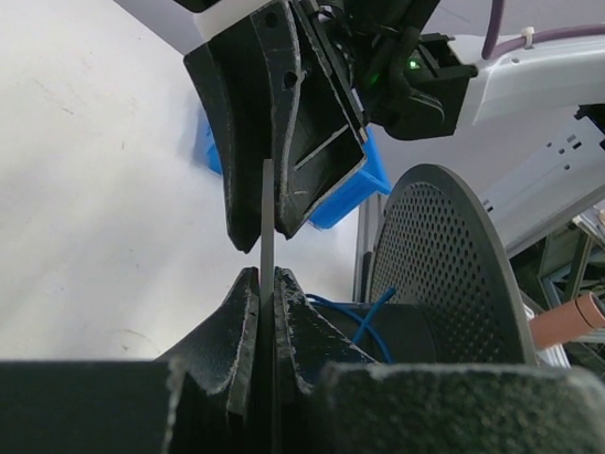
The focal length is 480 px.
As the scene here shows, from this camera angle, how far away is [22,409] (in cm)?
3.0

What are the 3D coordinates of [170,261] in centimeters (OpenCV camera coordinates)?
(-13.3, 3.4, 47.6)

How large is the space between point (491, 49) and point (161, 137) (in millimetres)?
392

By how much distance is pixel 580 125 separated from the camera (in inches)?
19.34

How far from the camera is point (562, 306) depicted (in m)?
1.015

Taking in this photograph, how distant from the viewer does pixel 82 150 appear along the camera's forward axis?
48.5 centimetres

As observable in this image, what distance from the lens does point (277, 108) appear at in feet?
0.803

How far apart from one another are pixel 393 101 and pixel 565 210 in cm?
29.4

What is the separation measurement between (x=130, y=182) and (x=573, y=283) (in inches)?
137.12

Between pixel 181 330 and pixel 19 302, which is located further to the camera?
pixel 181 330

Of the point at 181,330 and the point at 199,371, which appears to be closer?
the point at 199,371

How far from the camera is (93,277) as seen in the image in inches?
15.91

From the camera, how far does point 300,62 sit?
253 millimetres

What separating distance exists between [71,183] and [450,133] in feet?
1.144

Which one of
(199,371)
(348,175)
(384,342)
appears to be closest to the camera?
(199,371)

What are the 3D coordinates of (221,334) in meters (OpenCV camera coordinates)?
(-0.015, 0.020, 0.090)

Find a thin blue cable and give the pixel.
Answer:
(367, 321)

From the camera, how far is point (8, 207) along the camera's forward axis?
1.280ft
